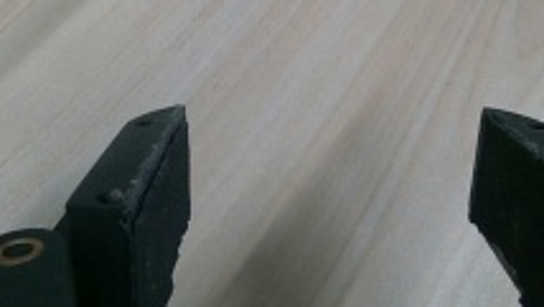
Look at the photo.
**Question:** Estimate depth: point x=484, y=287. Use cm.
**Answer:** The distance between the lens and point x=484, y=287 is 14.1 centimetres.

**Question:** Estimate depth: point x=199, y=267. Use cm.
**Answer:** The distance between the lens and point x=199, y=267 is 13.3 centimetres.

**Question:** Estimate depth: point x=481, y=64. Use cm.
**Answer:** The distance between the lens and point x=481, y=64 is 16.1 centimetres.

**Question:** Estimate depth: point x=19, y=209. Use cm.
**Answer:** The distance between the lens and point x=19, y=209 is 13.2 centimetres.

